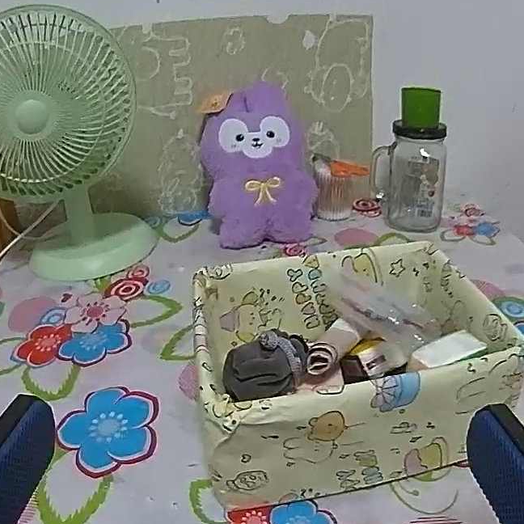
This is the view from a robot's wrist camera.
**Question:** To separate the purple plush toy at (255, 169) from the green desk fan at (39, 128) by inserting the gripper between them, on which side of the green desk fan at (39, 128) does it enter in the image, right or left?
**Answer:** Right

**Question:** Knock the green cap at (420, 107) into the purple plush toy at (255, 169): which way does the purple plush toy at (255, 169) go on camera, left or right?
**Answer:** Left

